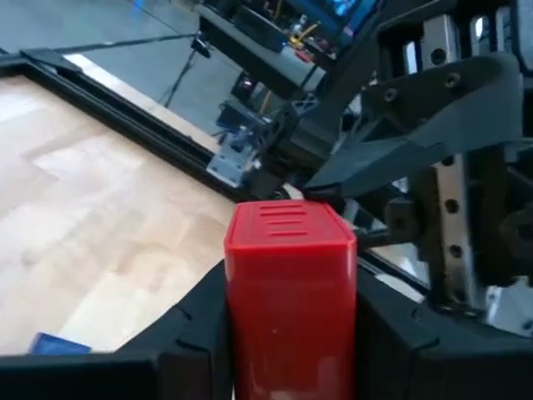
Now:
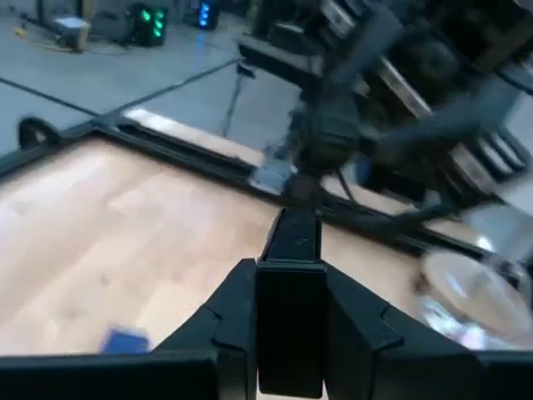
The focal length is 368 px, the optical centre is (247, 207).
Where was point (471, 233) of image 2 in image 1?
[400, 258]
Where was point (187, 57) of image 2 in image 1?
[120, 17]
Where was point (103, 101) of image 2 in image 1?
[12, 38]
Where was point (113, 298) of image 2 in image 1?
[38, 286]
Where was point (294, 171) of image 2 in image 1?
[257, 166]
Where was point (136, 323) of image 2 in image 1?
[68, 322]
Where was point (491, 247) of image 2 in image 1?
[417, 274]
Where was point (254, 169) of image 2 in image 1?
[210, 154]
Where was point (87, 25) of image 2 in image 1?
out of view
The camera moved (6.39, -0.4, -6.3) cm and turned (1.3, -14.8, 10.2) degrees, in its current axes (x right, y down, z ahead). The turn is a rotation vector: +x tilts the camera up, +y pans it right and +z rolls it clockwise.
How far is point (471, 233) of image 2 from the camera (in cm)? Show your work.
Same point in image 1: (400, 258)
Lens distortion: small
Corrected for the turn = (400, 258) rotated by (-1.3, 14.8, -10.2) degrees = (537, 234)
Shift in x = 537 - 471 = 66 px
Pixels from centre = 537 - 247 = 290 px
Depth = (focal length * move right - pixels from centre * move ahead) / shift = (368 * 6.39 - 290 * (-6.3)) / 66 = (2351.52 - (-1827)) / 66 = 4178.52 / 66 = 63.3 cm
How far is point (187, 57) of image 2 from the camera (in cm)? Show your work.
Same point in image 1: (120, 17)
Lens distortion: small
Corrected for the turn = (120, 17) rotated by (-1.3, 14.8, -10.2) degrees = (192, 54)
Shift in x = 192 - 187 = 5 px, too small to triangulate
Depth ≈ 449.0 cm
